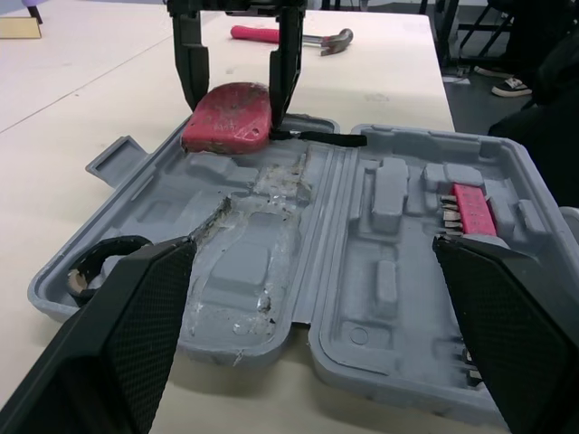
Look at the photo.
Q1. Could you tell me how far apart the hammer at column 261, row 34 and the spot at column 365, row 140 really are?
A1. About 355mm

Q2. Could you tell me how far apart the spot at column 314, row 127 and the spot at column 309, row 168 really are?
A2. About 52mm

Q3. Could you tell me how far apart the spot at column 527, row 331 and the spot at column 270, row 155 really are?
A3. About 215mm

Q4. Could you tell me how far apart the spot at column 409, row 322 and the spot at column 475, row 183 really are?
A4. About 109mm

